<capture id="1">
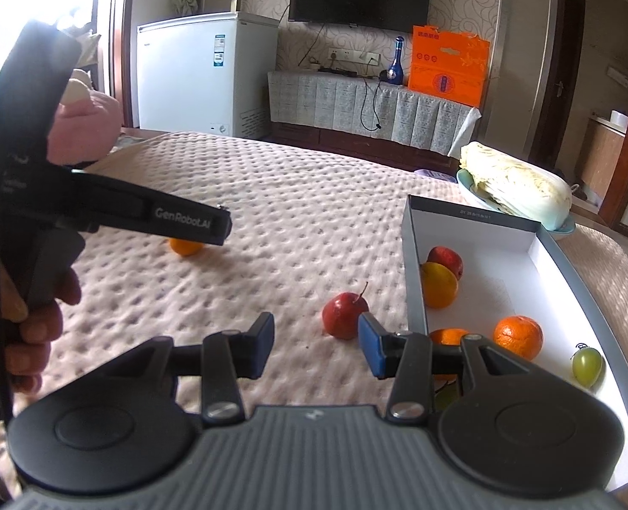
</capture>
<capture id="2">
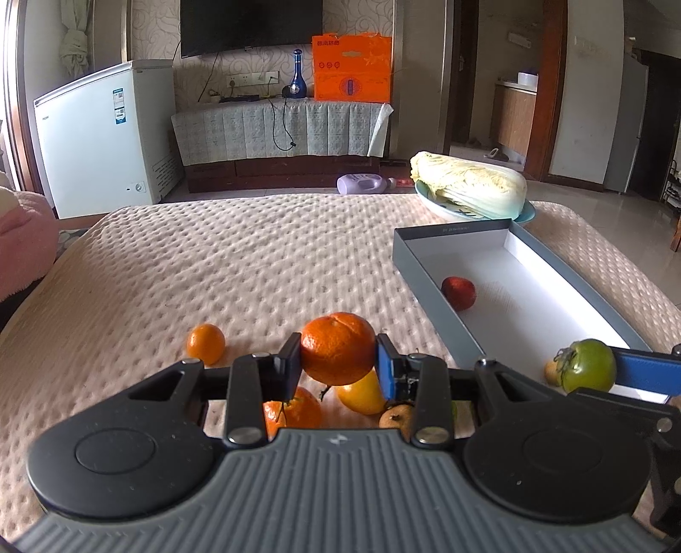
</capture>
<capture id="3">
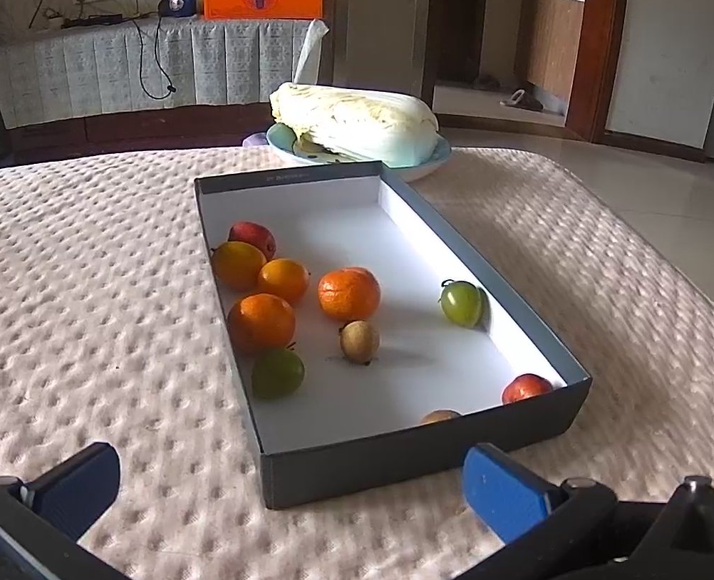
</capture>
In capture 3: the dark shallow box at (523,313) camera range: 31.6 cm
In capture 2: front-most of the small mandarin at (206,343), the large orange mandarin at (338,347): The large orange mandarin
